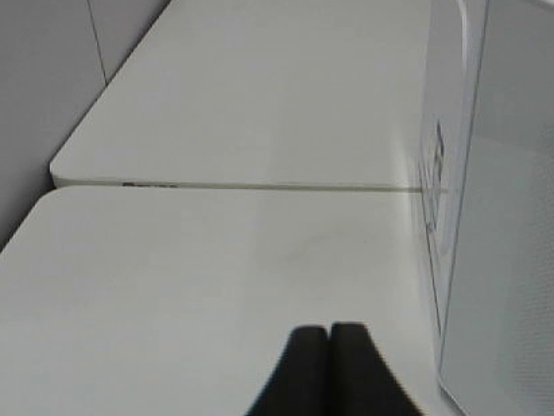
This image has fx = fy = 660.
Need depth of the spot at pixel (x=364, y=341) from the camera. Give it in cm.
10.7 cm.
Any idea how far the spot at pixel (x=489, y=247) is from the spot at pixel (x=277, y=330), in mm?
186 mm.
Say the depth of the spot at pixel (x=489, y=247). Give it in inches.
12.7 in.
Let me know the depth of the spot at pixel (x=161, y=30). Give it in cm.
97.0 cm.
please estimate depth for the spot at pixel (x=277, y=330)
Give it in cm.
46.1 cm.
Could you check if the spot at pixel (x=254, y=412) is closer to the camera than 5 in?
Yes.
